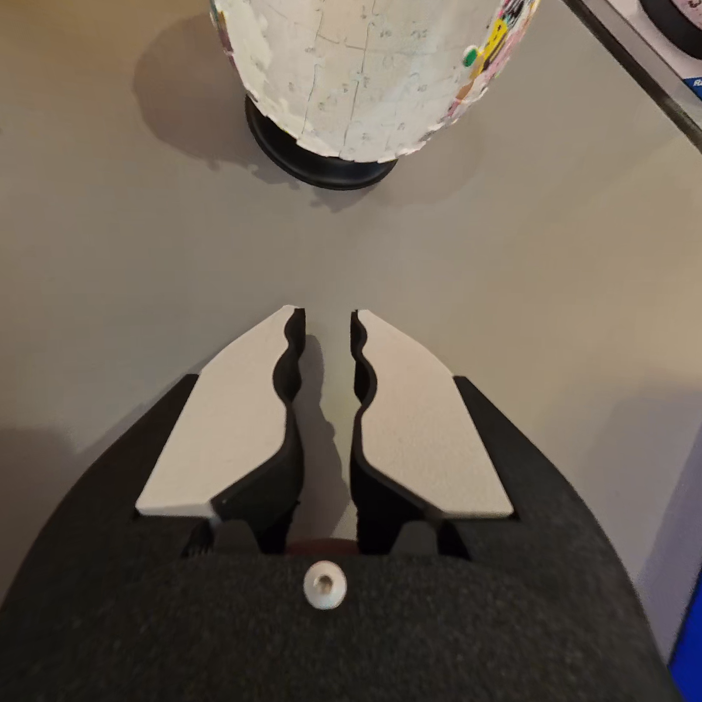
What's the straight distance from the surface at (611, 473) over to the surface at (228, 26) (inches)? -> 10.7in
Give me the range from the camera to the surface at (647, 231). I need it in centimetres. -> 26.1cm
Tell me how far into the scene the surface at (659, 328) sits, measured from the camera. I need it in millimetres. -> 241mm
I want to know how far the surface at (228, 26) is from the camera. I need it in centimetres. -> 11.8cm
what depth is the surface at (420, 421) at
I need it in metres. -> 0.082m
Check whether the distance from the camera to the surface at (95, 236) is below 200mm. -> Yes
